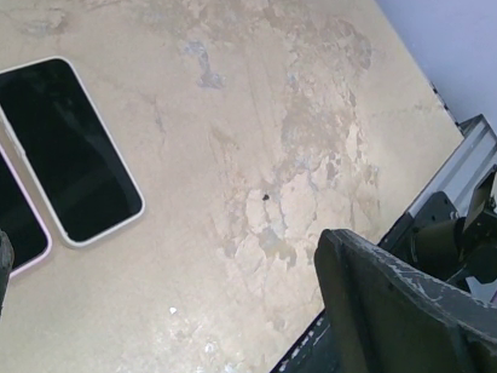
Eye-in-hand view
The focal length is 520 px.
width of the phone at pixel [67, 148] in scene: 0.071 meters
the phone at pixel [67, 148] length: 0.148 meters
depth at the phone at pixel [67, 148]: 0.407 meters
